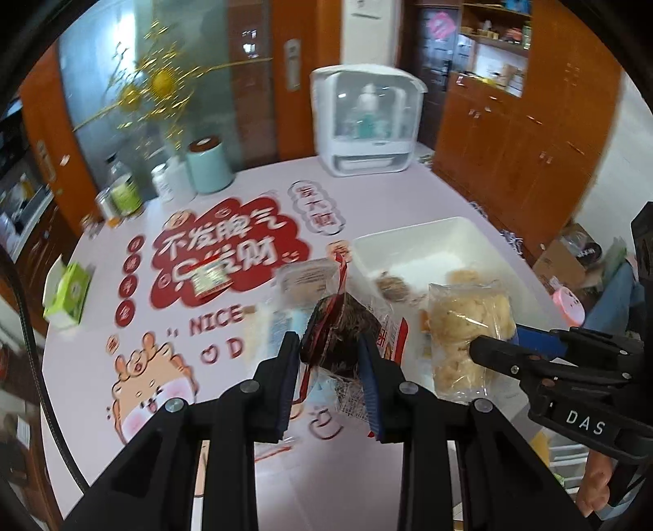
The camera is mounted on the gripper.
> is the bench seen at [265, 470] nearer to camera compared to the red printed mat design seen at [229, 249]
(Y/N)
Y
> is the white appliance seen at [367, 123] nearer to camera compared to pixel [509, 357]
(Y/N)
N
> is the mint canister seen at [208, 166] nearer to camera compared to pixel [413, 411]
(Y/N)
N
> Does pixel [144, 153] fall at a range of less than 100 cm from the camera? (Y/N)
Y
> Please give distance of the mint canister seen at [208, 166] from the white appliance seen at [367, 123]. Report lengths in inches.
approx. 16.4 in
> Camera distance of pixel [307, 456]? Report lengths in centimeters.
approx. 25.3 cm
